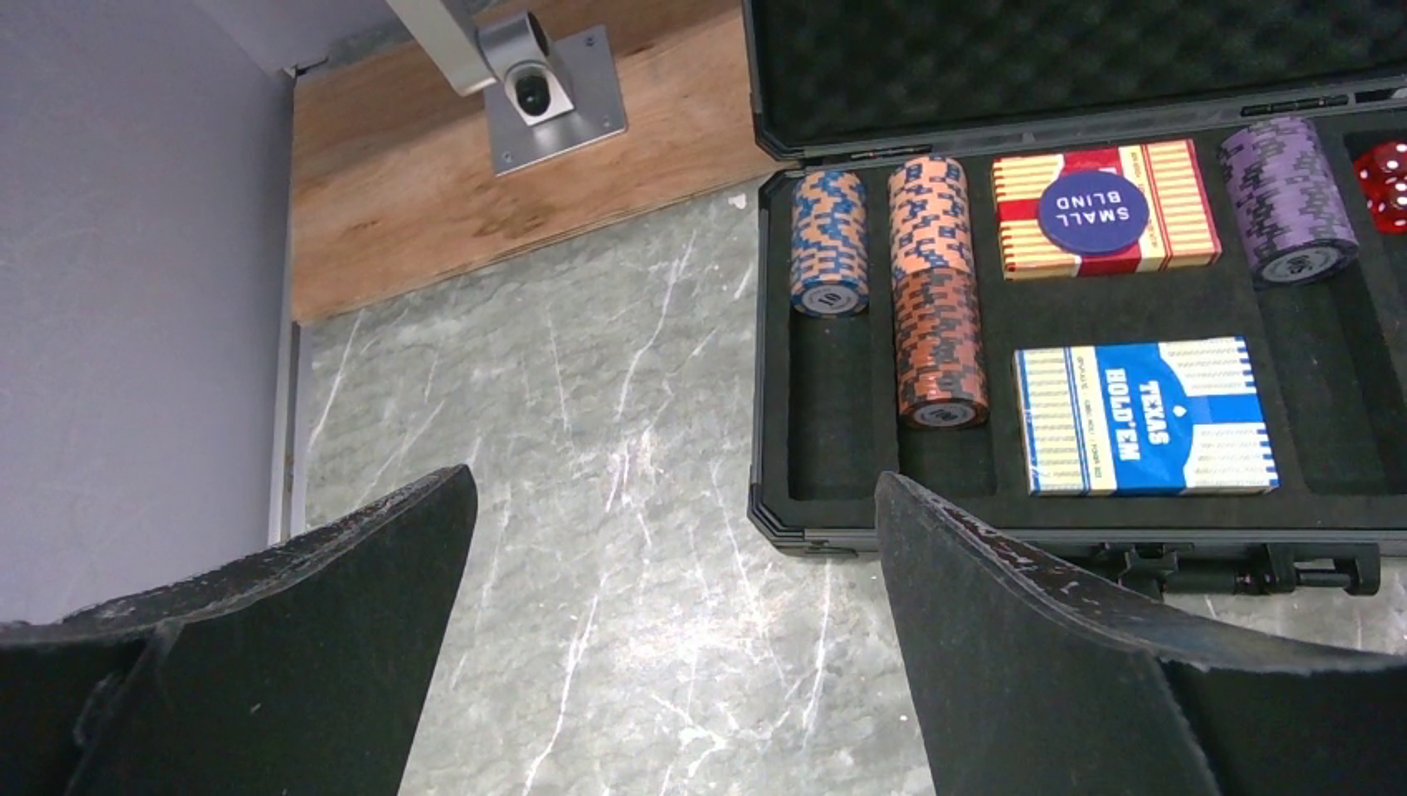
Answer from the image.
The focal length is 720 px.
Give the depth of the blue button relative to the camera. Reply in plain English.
Approximately 33.3 cm.
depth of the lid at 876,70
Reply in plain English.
38.8 cm.
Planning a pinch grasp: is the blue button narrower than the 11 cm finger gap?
Yes.
